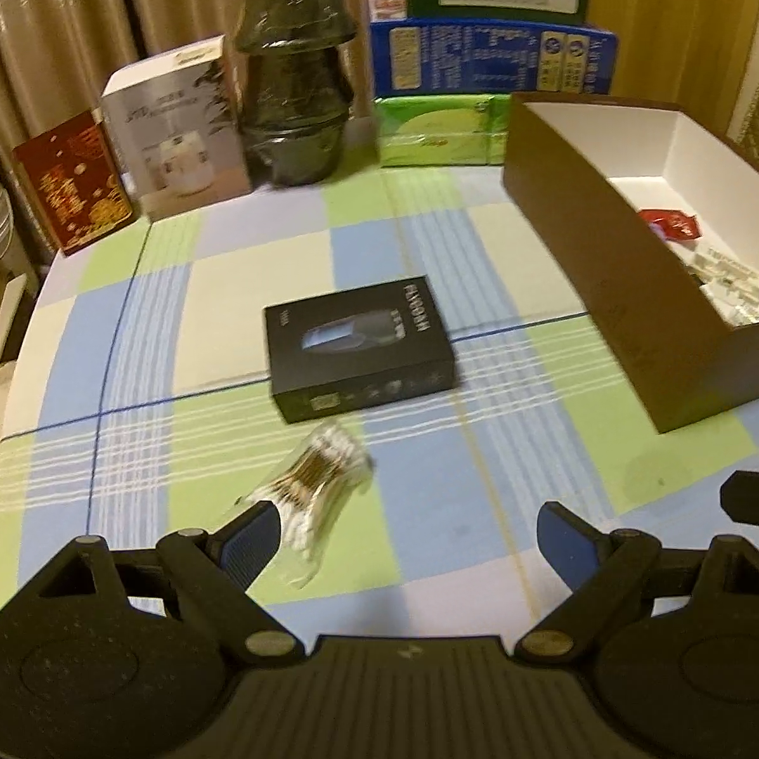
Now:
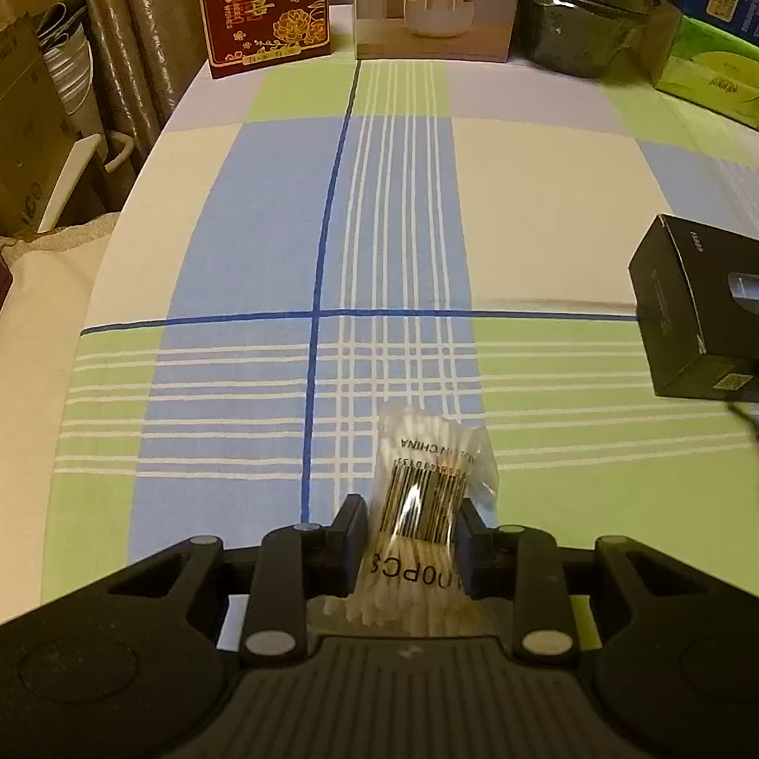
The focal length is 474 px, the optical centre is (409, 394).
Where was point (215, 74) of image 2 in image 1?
[65, 254]
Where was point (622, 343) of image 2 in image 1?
[251, 399]
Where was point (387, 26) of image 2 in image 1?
[160, 195]
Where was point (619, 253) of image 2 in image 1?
hidden
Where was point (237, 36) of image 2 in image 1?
[70, 227]
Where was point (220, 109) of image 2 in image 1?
[66, 284]
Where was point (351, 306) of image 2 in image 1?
[115, 407]
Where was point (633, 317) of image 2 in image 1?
[265, 378]
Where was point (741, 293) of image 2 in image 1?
[313, 342]
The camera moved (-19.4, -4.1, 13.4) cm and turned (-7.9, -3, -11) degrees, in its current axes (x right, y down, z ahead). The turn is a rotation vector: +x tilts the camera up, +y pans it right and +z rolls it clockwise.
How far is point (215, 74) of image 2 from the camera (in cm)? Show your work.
Match in image 1: (65, 254)
Lens distortion: too large to triangulate
Depth ≈ 31.0 cm
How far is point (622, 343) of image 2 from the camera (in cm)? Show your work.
Match in image 1: (251, 399)
Lens distortion: too large to triangulate
Depth ≈ 21.4 cm
